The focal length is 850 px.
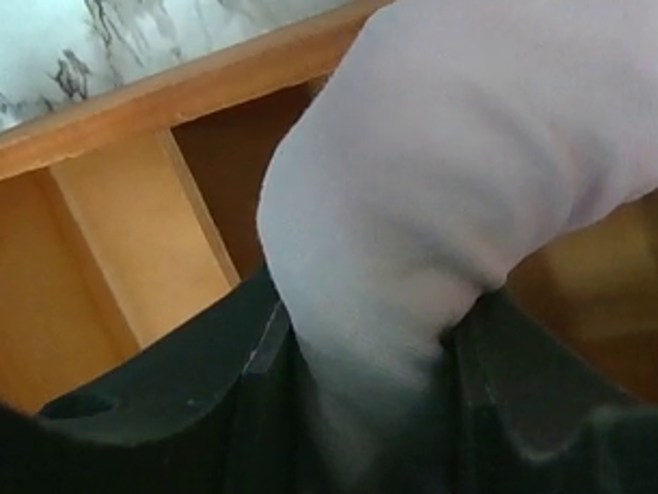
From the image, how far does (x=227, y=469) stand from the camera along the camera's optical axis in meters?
0.079

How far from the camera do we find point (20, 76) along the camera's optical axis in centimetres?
22.9

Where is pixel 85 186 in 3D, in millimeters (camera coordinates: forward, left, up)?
(233, 65, 17)

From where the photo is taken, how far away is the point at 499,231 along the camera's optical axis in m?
0.097

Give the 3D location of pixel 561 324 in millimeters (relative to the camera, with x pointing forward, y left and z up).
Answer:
(187, -52, -17)

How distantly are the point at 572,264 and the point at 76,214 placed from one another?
0.136 meters

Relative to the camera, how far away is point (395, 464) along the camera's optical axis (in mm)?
104

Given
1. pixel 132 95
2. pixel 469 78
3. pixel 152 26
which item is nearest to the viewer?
pixel 469 78

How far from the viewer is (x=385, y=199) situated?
9.3 centimetres

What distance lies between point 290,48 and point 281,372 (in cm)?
5.9

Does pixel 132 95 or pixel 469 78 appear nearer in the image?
pixel 469 78

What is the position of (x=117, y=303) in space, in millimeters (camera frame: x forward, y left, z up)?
(248, 59, -15)

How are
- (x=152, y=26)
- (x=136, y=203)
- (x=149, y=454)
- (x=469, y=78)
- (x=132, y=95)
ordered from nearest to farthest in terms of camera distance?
(x=149, y=454) → (x=469, y=78) → (x=132, y=95) → (x=152, y=26) → (x=136, y=203)

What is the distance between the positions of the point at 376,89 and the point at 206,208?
0.233 feet

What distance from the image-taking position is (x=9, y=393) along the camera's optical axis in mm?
216

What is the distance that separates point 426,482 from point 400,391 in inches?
0.54

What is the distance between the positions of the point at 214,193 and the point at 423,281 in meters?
0.072

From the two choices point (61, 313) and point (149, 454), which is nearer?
point (149, 454)

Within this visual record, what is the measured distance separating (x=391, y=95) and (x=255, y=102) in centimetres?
8.8

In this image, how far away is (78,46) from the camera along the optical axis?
21.6 cm

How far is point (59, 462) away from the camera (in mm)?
46

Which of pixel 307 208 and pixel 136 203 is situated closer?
pixel 307 208

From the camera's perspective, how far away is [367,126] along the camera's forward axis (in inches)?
3.63
